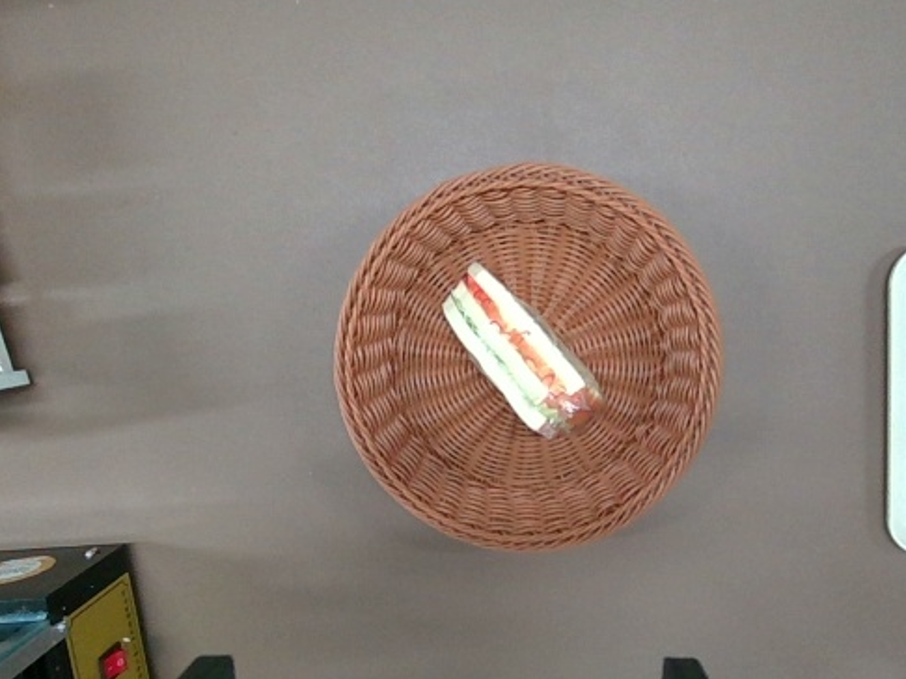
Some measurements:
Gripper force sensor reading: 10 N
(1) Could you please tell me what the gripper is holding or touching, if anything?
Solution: The gripper does not appear to be holding or touching anything.
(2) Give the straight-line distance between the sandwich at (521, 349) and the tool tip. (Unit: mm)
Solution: 358
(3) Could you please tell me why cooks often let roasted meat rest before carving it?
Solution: Resting helps the meat hold on to more of its juices when it is carved.
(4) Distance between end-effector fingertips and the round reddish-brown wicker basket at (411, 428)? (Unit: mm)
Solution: 444
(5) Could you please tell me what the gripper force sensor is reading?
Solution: The gripper force sensor is reading 10 N.
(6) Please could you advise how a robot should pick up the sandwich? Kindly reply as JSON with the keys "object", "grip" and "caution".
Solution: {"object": "sandwich", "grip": "close gently across its narrow sides near the middle", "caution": "use light force so the soft bread is not crushed and the filling stays in place"}
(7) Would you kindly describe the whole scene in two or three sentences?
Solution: A round, reddish-brown wicker basket sits on a plain grey surface with a single wrapped sandwich inside it. A black and yellow object with a red switch is partly visible at the lower left, and a pale object with rounded corners is cut off at the right edge. Two dark gripper tips show along the bottom of the view.
